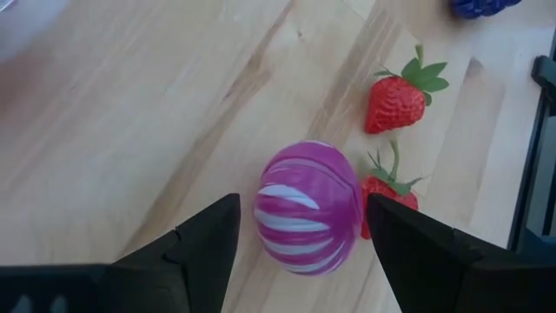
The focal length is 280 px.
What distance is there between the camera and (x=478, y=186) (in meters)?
0.208

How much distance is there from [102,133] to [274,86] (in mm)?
84

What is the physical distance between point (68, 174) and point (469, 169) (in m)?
0.244

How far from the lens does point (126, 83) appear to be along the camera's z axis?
12.2 cm

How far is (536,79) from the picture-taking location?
25.8 cm

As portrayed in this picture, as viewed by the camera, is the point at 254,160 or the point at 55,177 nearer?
the point at 55,177

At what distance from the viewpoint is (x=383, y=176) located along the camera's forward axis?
0.167m

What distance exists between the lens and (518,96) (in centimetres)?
24.6

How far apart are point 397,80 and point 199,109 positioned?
0.350 feet

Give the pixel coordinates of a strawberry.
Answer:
(388, 193)

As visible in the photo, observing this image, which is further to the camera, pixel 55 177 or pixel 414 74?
pixel 414 74

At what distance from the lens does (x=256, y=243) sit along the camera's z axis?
13.6 cm

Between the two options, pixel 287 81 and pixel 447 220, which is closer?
pixel 287 81

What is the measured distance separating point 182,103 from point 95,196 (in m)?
0.053

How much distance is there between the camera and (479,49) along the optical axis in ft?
0.758

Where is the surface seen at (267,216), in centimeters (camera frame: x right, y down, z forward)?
(-0.5, 2.1, 10.3)

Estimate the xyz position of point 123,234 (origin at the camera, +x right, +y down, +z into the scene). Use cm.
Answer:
(-6.4, 3.1, 11.4)

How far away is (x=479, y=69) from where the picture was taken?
0.747ft
